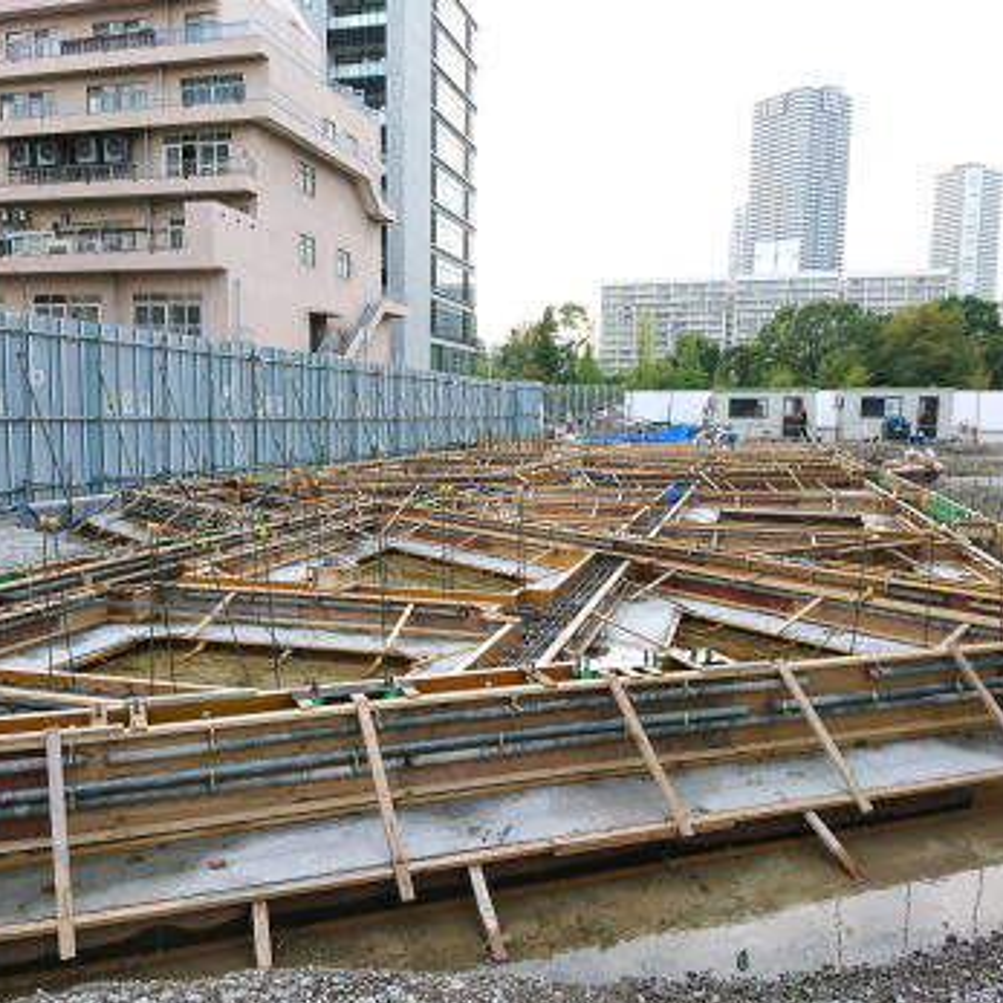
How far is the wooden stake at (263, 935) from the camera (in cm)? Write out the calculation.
Endpoints: (259, 900), (265, 969)
Physical size ≈ 33.1 cm
Size in the image = sqrt((265 - 259)^2 + (969 - 900)^2) = 69 px
Focal length ≈ 920 px
Distance from the camera = focal length * physical size / size in the image = 920 * 33.1 / 69 = 441.3 cm
